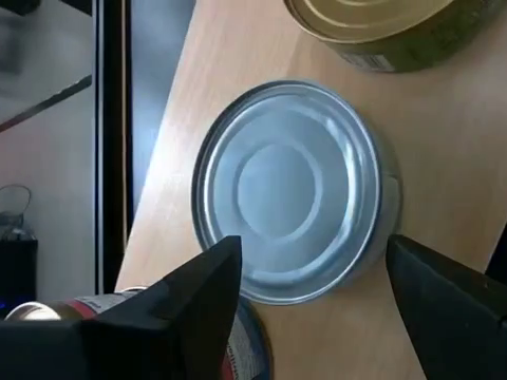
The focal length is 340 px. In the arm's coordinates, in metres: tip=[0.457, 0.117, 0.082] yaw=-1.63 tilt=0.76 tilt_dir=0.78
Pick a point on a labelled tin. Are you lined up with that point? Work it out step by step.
Labelled tin: at (48, 311)
Where the gripper would land if it went straight down: (339, 251)
Offset right in the picture ≈ -0.082 m
Offset up in the picture ≈ -0.020 m
Picture right, in the arm's axes = (cos(yaw), sin(yaw)) = (cos(-1.63), sin(-1.63)) = (-0.059, -0.998)
Picture up, in the arm's axes = (-sin(yaw), cos(yaw)) = (0.998, -0.059)
Move = offset right × picture right + offset up × picture up = -0.082 × (-0.059, -0.998) + (-0.020) × (0.998, -0.059) = (-0.015, 0.083) m
Goal = tip + move = (0.457, 0.117) + (-0.015, 0.083) = (0.442, 0.200) m
Distance to move = √((-0.015)² + 0.083²) = 0.084 m
Lined up (within 0.02 m)? 0.084 ≥ 0.02, so no
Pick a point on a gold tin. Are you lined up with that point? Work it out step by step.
Gold tin: at (391, 30)
Where the gripper would land if it went straight down: (339, 251)
Offset right in the picture ≈ 0.023 m
Offset up in the picture ≈ 0.073 m
Picture right, in the arm's axes = (cos(yaw), sin(yaw)) = (cos(-1.63), sin(-1.63)) = (-0.059, -0.998)
Picture up, in the arm's axes = (-sin(yaw), cos(yaw)) = (0.998, -0.059)
Move = offset right × picture right + offset up × picture up = 0.023 × (-0.059, -0.998) + 0.073 × (0.998, -0.059) = (0.071, -0.027) m
Goal = tip + move = (0.457, 0.117) + (0.071, -0.027) = (0.528, 0.090) m
Distance to move = √(0.071² + (-0.027)²) = 0.076 m
Lined up (within 0.02 m)? 0.076 ≥ 0.02, so no
